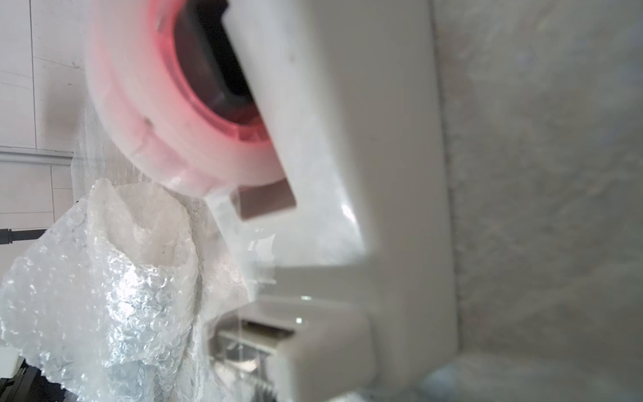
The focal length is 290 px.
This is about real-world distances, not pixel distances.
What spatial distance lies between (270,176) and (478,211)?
4.7 centimetres

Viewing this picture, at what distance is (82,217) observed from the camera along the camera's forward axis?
128 mm

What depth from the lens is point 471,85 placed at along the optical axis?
2.75 inches

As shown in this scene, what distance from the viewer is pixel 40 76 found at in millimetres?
420

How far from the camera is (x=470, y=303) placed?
71 millimetres

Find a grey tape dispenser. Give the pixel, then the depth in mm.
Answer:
(342, 127), 52 mm

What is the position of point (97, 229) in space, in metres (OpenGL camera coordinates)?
(-0.110, -0.013, -0.124)

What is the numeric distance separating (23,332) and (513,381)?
187 millimetres

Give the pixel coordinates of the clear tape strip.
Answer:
[255, 392]

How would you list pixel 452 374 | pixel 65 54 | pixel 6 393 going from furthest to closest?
pixel 65 54
pixel 6 393
pixel 452 374

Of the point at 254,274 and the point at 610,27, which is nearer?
the point at 610,27

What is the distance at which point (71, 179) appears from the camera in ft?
2.155

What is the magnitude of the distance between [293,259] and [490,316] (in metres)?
0.045

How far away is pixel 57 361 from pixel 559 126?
205 millimetres

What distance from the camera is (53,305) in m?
0.117

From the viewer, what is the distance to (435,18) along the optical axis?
7.4 cm

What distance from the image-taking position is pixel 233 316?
0.227 feet

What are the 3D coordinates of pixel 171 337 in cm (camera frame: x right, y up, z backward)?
(-8.7, -7.4, -14.9)

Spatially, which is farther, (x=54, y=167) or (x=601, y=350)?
(x=54, y=167)
